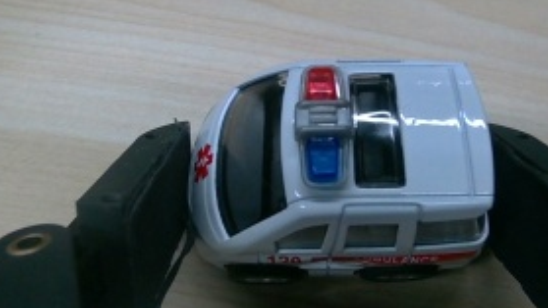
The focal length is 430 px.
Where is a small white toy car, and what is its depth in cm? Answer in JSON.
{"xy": [342, 169], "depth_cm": 6.9}
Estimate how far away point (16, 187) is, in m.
0.110
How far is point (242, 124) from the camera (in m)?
0.082
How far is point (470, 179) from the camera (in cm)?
7.1
